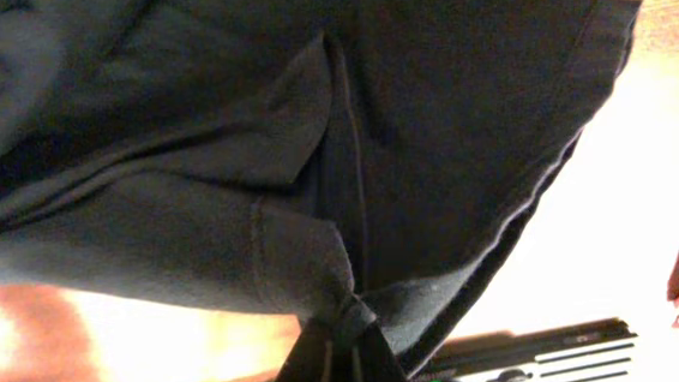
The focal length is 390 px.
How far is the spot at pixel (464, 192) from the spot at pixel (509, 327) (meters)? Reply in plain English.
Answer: Taking depth into account, the spot at pixel (464, 192) and the spot at pixel (509, 327) are 0.18 m apart.
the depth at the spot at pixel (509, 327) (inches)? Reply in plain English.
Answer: The camera sees the spot at pixel (509, 327) at a depth of 15 in.
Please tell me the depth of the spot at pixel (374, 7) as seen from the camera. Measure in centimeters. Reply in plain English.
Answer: The spot at pixel (374, 7) lies at roughly 24 cm from the camera.
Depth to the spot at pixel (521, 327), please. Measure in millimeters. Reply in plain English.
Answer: The z-distance from the camera to the spot at pixel (521, 327) is 380 mm.
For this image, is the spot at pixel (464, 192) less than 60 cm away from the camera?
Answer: Yep.
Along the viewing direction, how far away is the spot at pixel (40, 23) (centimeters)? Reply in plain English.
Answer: The camera is separated from the spot at pixel (40, 23) by 23 cm.
